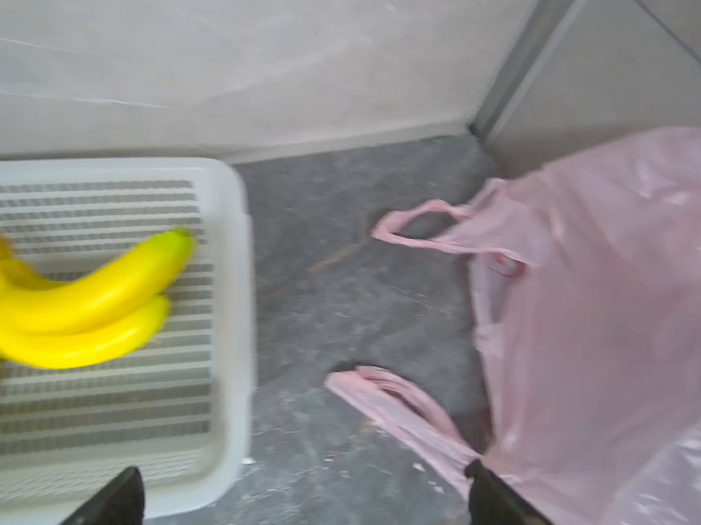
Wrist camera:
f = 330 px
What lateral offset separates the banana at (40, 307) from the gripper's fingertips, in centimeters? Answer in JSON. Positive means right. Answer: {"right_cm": -20.8}
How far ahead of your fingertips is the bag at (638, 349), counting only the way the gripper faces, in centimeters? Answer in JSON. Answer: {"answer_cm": 14.5}
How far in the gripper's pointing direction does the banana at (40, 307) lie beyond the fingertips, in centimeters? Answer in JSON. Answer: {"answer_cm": 15.5}
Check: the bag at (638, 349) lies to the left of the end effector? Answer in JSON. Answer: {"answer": false}
